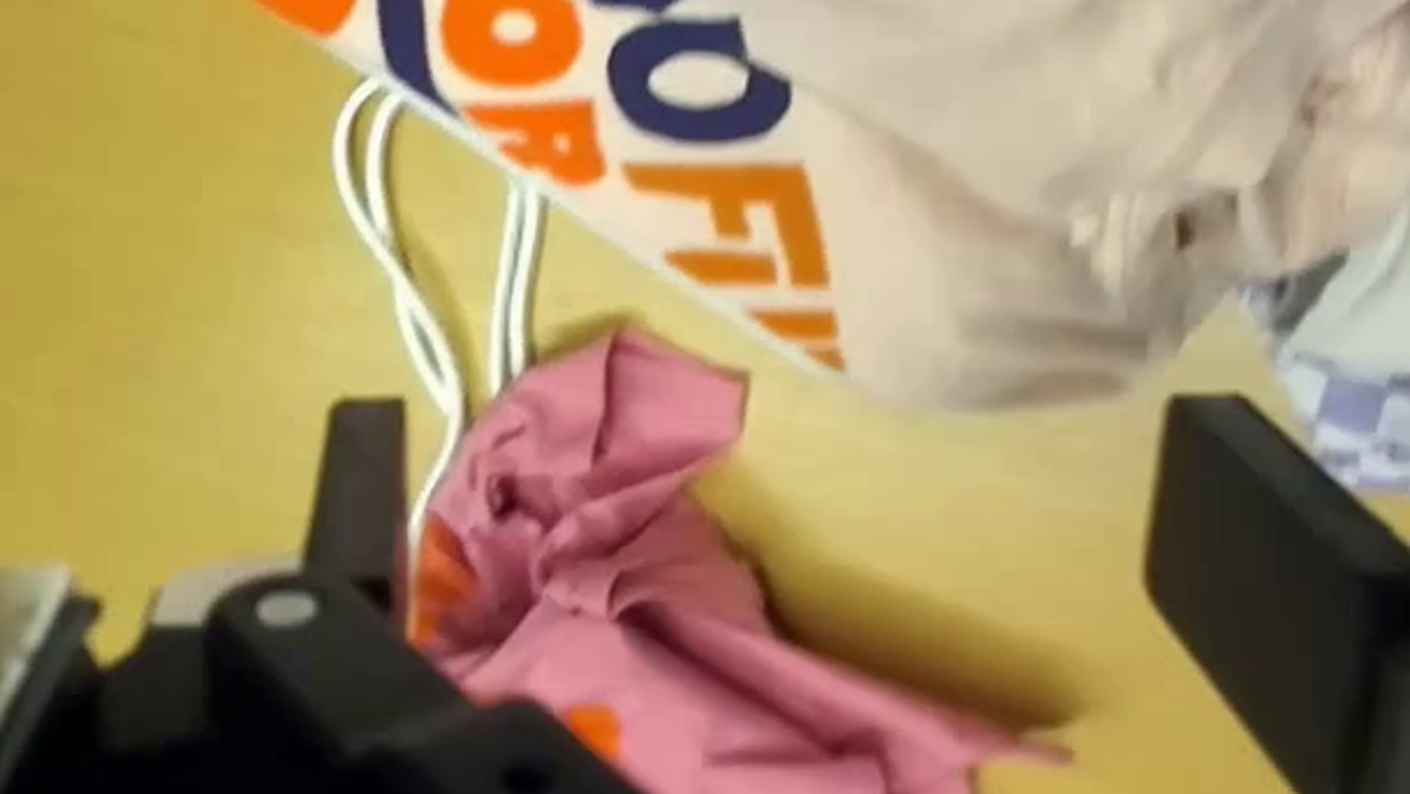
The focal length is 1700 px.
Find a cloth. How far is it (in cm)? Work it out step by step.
Pixel: (584, 614)
Endpoints: (463, 446), (971, 769)
Apparent size = √((971 − 463)² + (769 − 446)²) = 602 px
True size ≈ 20.7 cm
Depth = focal length × true size ÷ apparent size = 1700 × 20.7 ÷ 602 = 58.5 cm
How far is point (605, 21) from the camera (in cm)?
37.2
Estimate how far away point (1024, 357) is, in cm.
36.3
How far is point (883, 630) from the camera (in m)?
0.605
